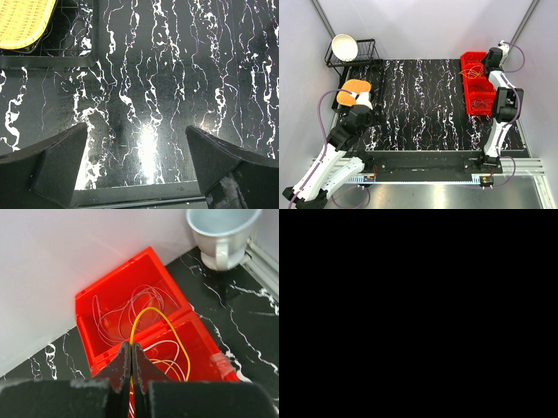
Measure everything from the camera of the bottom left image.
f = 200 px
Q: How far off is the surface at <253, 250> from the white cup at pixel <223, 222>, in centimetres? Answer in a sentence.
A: The direct distance between the white cup at pixel <223, 222> and the surface at <253, 250> works out to 8.7cm.
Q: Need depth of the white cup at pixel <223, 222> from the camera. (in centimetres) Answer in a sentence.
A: The distance from the camera to the white cup at pixel <223, 222> is 28.0cm.
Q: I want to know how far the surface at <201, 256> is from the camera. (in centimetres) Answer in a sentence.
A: The camera sees the surface at <201, 256> at a depth of 34.0cm.
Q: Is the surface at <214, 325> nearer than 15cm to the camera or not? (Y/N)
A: N
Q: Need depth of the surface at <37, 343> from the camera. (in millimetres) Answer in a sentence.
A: The camera is separated from the surface at <37, 343> by 385mm.
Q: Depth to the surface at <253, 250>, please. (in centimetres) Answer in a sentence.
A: The z-distance from the camera to the surface at <253, 250> is 32.8cm.
